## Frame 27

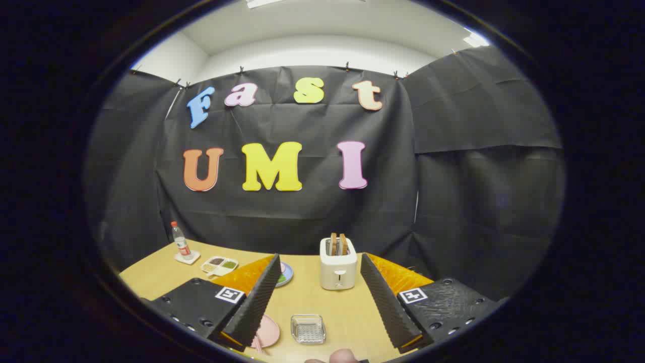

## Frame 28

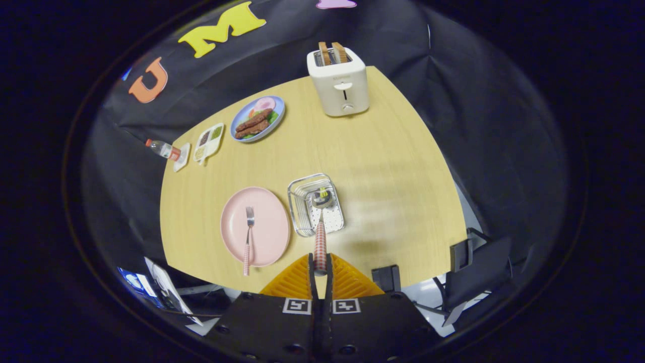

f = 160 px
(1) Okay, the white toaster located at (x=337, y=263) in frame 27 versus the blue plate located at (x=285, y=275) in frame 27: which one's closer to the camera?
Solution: white toaster
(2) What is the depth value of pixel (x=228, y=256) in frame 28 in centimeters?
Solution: 32.6
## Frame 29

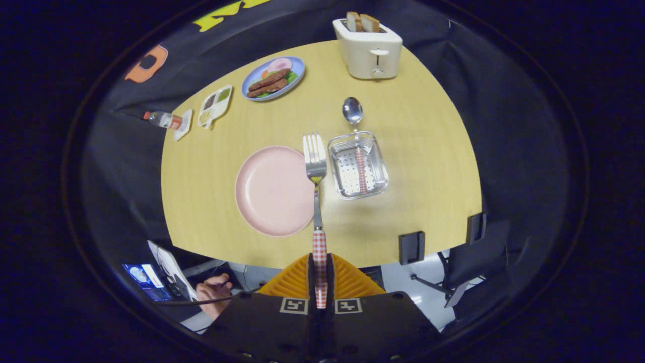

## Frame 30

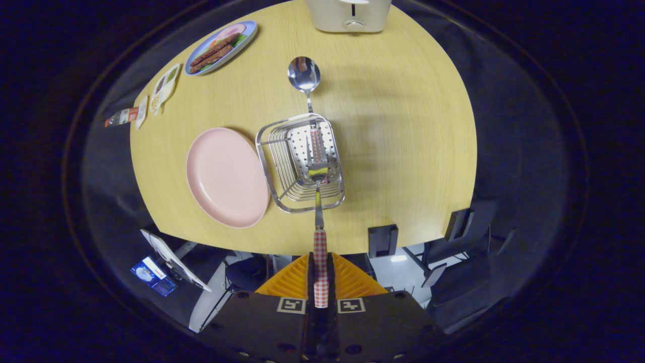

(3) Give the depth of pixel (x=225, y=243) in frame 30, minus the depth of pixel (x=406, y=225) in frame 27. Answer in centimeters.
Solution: -53.7
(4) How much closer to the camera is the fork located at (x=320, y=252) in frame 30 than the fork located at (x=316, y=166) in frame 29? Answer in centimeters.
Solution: 4.0
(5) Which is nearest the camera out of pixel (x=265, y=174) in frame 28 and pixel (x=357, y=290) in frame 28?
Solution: pixel (x=357, y=290) in frame 28
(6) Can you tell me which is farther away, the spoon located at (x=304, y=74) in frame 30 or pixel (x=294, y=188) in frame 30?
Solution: pixel (x=294, y=188) in frame 30
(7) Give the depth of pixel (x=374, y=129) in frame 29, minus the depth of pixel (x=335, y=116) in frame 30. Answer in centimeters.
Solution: 9.7
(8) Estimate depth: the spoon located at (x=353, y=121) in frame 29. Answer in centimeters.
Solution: 26.3
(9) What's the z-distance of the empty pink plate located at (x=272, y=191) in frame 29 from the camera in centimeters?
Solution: 33.6
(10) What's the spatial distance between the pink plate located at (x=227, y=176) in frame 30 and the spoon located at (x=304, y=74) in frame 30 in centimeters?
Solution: 23.8
